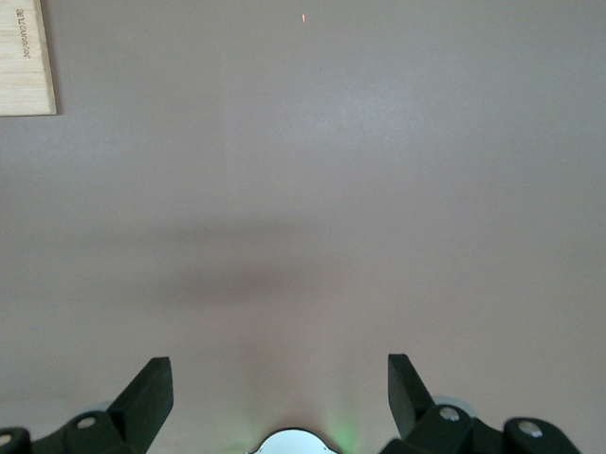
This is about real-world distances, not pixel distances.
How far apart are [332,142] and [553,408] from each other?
0.66 meters

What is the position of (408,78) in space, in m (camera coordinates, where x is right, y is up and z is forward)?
(0.169, 0.239, 0.586)

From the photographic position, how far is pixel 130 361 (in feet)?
2.27

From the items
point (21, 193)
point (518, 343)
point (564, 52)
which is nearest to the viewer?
point (564, 52)

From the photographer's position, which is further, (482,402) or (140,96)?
(482,402)

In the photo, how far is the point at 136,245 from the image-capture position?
0.65 meters

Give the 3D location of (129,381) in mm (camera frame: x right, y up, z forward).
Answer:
(-332, -296, 698)

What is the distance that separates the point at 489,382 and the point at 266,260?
0.48m

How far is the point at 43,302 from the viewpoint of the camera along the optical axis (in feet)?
2.20

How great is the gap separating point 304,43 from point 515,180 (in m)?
0.42

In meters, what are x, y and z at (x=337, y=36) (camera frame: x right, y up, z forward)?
(0.054, 0.300, 0.575)

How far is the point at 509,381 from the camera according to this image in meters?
0.69

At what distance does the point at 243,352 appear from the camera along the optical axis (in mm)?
683

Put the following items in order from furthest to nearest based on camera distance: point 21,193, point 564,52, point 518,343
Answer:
point 518,343 > point 21,193 > point 564,52

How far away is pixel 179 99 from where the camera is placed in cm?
59.7

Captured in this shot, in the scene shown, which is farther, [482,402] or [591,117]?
[482,402]

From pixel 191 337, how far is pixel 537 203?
660 mm

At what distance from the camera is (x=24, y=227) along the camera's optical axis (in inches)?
25.31

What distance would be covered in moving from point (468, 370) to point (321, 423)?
29.9cm

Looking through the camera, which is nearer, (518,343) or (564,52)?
(564,52)

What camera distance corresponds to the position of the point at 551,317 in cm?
66.2

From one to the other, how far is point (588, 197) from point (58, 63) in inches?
35.78

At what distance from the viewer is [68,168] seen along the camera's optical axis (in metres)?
0.62
